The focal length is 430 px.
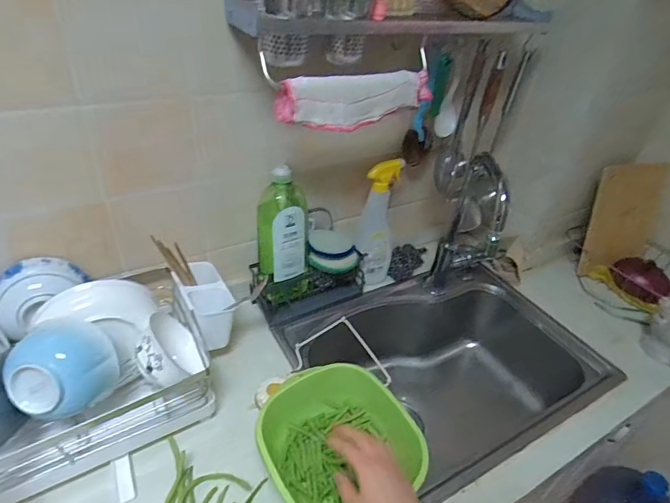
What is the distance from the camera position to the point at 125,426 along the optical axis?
0.619 m

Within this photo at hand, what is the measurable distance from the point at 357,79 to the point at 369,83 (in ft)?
0.072

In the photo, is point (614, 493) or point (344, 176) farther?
point (614, 493)

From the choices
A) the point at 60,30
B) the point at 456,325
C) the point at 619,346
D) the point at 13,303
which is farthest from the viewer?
the point at 456,325

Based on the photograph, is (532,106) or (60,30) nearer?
(60,30)

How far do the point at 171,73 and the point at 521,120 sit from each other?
0.757 metres

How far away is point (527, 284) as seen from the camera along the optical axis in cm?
102.2

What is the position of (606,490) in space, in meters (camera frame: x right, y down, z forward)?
(0.733, 0.644, 1.153)

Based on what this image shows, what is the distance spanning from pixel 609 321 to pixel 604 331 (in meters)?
0.027

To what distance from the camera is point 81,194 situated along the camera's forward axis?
26.70 inches

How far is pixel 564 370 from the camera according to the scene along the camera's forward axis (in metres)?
0.912

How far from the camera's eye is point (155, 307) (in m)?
0.701

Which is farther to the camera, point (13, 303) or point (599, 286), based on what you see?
point (599, 286)

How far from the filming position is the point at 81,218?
69.4 cm

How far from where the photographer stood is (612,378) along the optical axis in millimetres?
850

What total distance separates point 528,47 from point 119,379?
0.915 meters

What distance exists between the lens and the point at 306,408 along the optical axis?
693 millimetres

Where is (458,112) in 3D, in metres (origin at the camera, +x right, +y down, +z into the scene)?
(0.259, -0.292, 0.896)

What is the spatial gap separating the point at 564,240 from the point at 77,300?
1037mm

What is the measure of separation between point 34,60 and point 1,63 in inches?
1.44

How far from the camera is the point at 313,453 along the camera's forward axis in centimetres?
62.0

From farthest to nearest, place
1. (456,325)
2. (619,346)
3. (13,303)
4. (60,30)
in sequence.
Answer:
1. (456,325)
2. (619,346)
3. (13,303)
4. (60,30)

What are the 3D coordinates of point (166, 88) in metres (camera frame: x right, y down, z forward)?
(-0.263, -0.254, 0.667)
